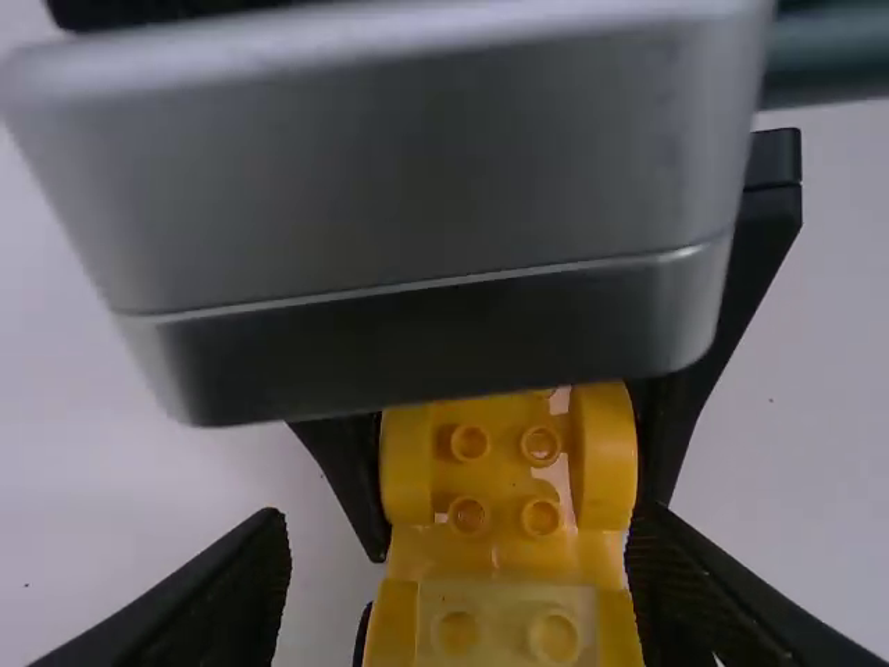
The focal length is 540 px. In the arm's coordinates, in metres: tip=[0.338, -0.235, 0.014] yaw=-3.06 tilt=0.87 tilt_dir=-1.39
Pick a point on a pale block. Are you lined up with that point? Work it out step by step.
Pale block: at (507, 626)
Where the gripper would land if lowered vertically: (470, 542)
Offset right in the picture: about 0.008 m
Offset up in the picture: about -0.015 m
Picture right, in the arm's axes = (cos(yaw), sin(yaw)) = (cos(-3.06), sin(-3.06)) = (-0.997, -0.082)
Picture up, in the arm's axes = (-sin(yaw), cos(yaw)) = (0.082, -0.997)
Move = offset right * picture right + offset up * picture up = 0.008 * (-0.997, -0.082) + (-0.015) * (0.082, -0.997) = (-0.009, 0.014) m
New position = tip + move = (0.338, -0.235) + (-0.009, 0.014) = (0.329, -0.221) m
Distance to move = sqrt((-0.009)^2 + 0.014^2) = 0.017 m
Lined up (within 0.02 m)? 0.017 < 0.02, so yes
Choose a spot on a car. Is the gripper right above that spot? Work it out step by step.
Car: at (502, 550)
Where the gripper would land if lowered vertically: (470, 542)
Offset right in the picture: about 0.007 m
Offset up in the picture: about -0.002 m
Picture right, in the arm's axes = (cos(yaw), sin(yaw)) = (cos(-3.06), sin(-3.06)) = (-0.997, -0.082)
Picture up, in the arm's axes = (-sin(yaw), cos(yaw)) = (0.082, -0.997)
Move = offset right * picture right + offset up * picture up = 0.007 * (-0.997, -0.082) + (-0.002) * (0.082, -0.997) = (-0.007, 0.001) m
New position = tip + move = (0.338, -0.235) + (-0.007, 0.001) = (0.331, -0.234) m
Distance to move = sqrt((-0.007)^2 + 0.001^2) = 0.007 m
Lined up (within 0.02 m)? 0.007 < 0.02, so yes
